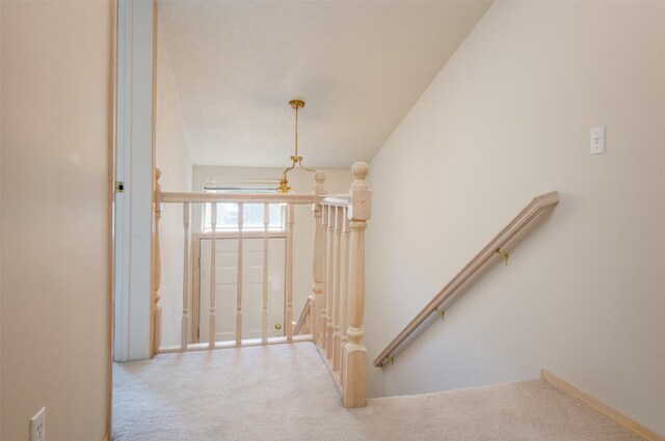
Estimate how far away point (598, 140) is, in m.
1.639
